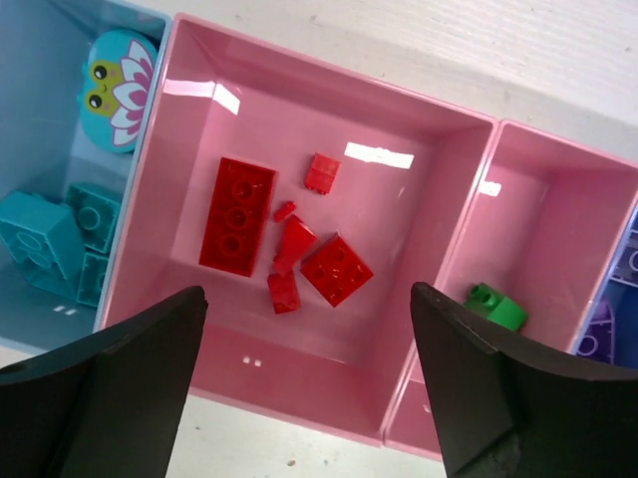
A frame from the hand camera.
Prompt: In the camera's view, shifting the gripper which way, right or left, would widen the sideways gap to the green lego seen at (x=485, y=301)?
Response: Left.

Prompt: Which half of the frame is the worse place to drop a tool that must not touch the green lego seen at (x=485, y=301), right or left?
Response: Right.

